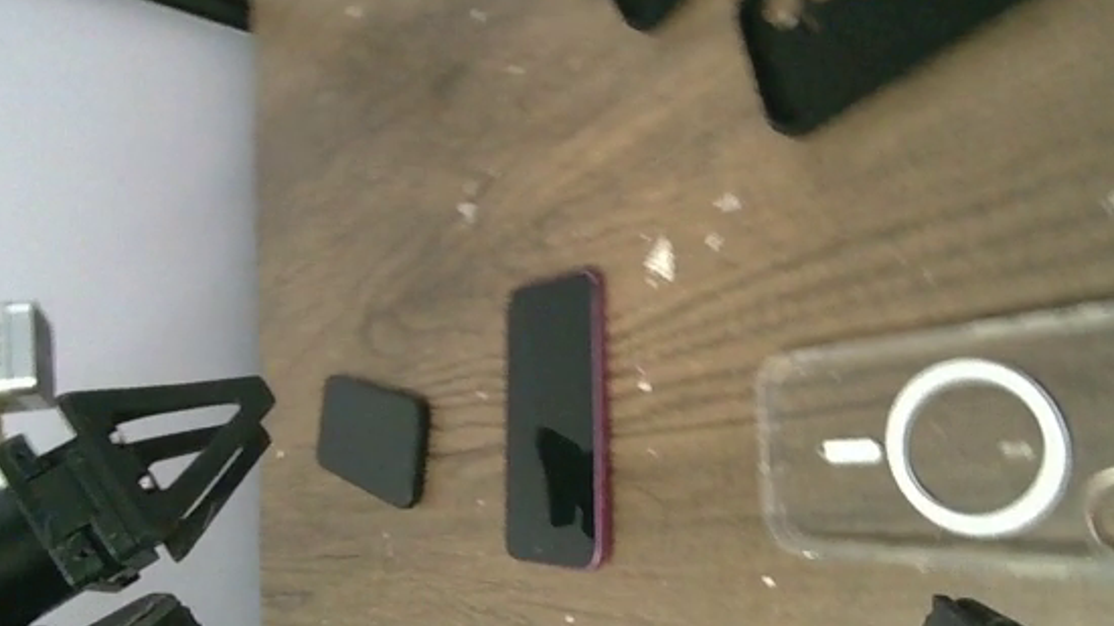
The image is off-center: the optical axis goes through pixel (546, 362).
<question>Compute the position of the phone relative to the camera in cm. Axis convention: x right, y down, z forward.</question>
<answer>[0.6, 4.4, 40.0]</answer>
